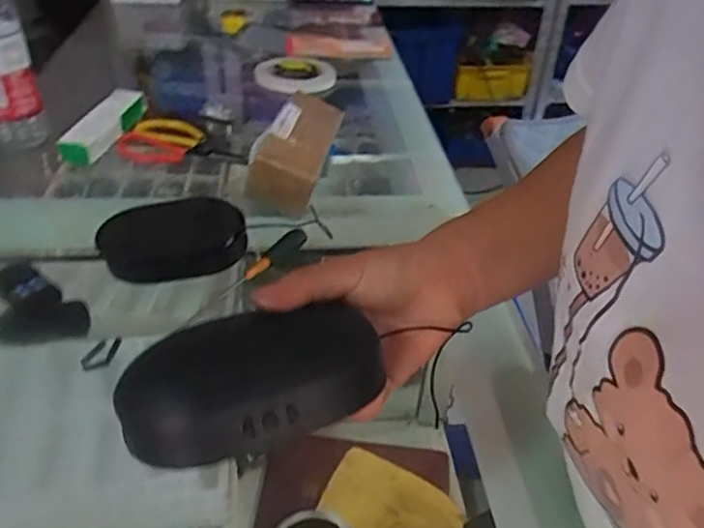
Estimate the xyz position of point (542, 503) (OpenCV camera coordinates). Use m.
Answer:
(0.124, 0.157, 0.396)

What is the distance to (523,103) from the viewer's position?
2.35 metres

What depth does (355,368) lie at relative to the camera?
0.841 ft

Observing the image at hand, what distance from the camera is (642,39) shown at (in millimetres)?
266

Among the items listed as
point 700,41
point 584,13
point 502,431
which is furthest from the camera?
point 584,13

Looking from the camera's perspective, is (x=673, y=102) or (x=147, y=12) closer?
(x=673, y=102)

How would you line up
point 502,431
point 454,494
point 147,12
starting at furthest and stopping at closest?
1. point 147,12
2. point 454,494
3. point 502,431

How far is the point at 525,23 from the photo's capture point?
2.35 m

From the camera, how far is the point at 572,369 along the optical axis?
0.946 ft

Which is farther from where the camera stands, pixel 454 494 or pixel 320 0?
pixel 320 0

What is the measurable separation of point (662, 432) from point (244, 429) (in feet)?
0.51

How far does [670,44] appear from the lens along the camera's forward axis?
0.25 metres

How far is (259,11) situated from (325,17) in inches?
4.93

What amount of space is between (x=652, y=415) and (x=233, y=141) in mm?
824

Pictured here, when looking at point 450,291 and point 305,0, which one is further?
point 305,0

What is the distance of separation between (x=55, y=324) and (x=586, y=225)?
0.38 meters

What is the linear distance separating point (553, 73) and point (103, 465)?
7.355 ft

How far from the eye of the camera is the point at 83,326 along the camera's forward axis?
0.47 meters

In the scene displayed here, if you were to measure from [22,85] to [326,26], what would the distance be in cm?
57.8

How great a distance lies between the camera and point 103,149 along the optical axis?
672mm

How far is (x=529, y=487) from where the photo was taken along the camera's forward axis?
0.41 m

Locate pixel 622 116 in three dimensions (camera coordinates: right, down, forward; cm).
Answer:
(12.0, -6.6, 27.0)

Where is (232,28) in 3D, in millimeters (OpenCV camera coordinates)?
(-202, -398, 1023)
